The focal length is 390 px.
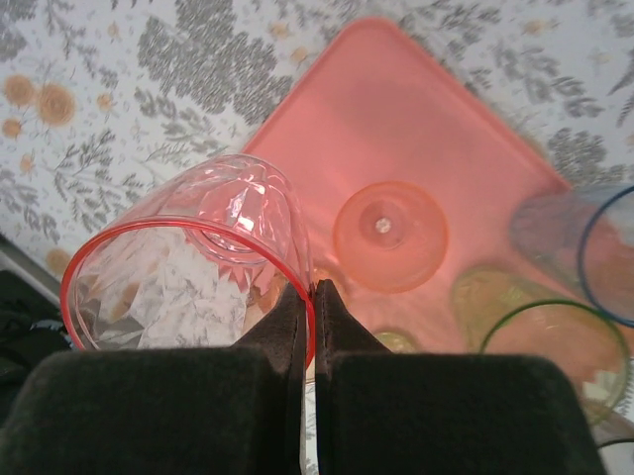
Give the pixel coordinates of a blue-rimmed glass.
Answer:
(594,253)

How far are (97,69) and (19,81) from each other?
8.5cm

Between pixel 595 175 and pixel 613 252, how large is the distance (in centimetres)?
16.0

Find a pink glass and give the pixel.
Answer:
(177,268)

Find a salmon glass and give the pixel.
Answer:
[390,237]

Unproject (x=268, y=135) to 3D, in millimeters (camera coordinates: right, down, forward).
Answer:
(-46, -93, 359)

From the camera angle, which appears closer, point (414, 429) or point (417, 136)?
point (414, 429)

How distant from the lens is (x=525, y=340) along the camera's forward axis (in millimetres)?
225

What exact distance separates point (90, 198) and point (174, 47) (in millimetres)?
172

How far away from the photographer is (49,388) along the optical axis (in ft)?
0.109

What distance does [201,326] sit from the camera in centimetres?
16.1

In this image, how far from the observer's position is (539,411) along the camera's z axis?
0.105 ft

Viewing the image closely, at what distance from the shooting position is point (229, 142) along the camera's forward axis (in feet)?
1.211

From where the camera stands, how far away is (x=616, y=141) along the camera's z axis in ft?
1.085

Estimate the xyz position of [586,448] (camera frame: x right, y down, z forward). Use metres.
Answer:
(0.021, 0.017, 0.031)

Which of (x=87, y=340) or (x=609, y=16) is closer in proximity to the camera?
(x=87, y=340)

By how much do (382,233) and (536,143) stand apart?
154 mm

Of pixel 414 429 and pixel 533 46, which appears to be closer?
pixel 414 429

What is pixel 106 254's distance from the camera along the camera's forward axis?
13.2 cm

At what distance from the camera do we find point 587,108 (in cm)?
33.0
